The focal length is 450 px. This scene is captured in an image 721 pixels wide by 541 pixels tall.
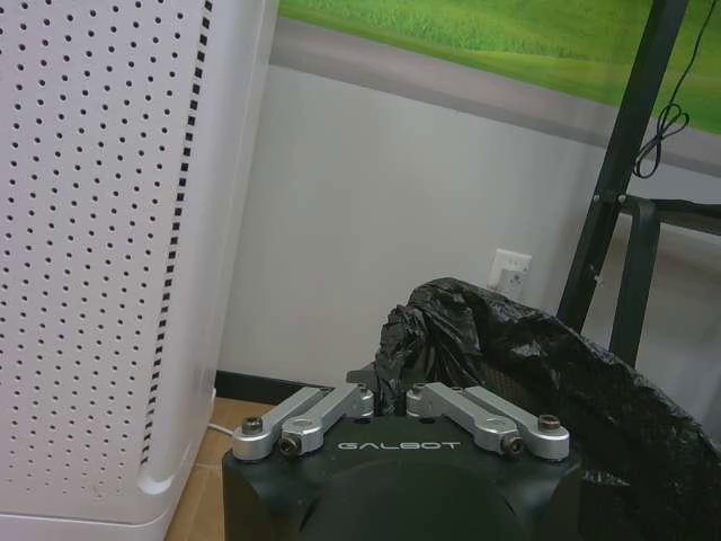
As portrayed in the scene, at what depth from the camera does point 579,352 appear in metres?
0.291

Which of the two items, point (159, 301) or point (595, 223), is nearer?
point (159, 301)

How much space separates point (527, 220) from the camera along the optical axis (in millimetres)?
950

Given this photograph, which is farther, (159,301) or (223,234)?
(223,234)

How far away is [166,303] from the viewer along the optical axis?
0.430 meters

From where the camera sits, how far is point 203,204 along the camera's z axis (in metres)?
0.426

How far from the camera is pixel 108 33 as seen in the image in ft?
1.214

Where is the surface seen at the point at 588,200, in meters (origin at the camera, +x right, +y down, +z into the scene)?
(0.490, -0.166, 0.956)

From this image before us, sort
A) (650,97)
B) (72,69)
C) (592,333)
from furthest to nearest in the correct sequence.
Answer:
(592,333), (650,97), (72,69)

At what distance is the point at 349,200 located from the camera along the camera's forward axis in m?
0.897

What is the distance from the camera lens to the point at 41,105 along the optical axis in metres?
0.375

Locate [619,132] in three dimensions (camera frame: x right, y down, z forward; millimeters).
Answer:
(477, -269, 820)

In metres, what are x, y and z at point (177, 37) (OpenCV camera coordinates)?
(-0.159, -0.206, 0.380)

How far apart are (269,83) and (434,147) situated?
1.114ft

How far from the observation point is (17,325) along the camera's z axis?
0.409 m

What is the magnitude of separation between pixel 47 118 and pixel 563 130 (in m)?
0.891

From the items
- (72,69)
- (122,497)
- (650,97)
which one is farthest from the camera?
(650,97)

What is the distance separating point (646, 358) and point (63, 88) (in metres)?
1.209

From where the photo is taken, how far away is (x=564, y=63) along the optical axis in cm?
88.9

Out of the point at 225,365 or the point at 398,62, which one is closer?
the point at 398,62

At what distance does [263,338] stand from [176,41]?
0.650 m

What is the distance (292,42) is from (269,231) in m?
0.357

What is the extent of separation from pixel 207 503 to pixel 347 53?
80.5cm
